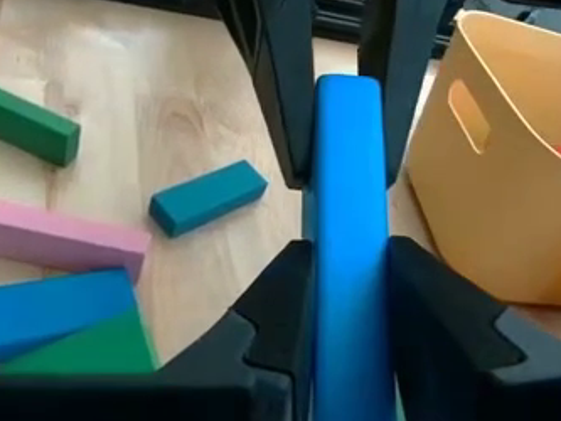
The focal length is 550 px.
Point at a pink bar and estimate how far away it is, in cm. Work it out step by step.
Location: (36, 236)
Edges: (57, 269), (68, 216)
Span in pixels = √((68 − 57)² + (269 − 216)²) = 54 px
Actual span ≈ 2.6 cm
Distance from the camera = focal length × actual span / span in pixels = 550 × 2.6 / 54 = 26.5 cm
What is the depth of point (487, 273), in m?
0.34
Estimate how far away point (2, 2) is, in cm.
41.2
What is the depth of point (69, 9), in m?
0.43
